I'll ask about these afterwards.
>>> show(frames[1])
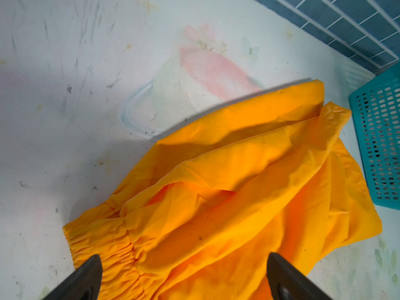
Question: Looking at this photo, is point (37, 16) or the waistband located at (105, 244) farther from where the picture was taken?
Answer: point (37, 16)

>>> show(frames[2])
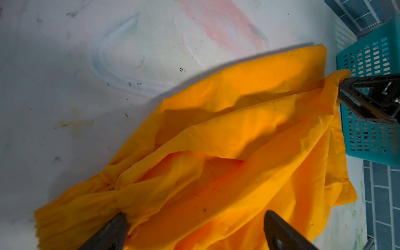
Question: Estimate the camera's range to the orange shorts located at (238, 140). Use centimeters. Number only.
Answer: 16.0

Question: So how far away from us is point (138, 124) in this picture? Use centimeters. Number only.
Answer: 13.9

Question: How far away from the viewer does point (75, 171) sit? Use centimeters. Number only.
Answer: 11.4

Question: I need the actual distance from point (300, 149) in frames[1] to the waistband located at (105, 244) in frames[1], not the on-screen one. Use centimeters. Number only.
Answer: 28.4

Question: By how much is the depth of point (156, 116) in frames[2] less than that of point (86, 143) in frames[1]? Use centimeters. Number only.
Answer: 3.1

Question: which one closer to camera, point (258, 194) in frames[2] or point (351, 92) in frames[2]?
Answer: point (258, 194) in frames[2]

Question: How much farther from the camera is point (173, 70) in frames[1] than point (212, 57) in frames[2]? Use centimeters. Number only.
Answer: 6.1

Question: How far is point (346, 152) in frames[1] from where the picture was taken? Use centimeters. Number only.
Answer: 38.8

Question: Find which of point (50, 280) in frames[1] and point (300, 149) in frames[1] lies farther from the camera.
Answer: point (300, 149) in frames[1]

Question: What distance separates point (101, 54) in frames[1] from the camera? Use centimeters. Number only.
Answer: 20.0

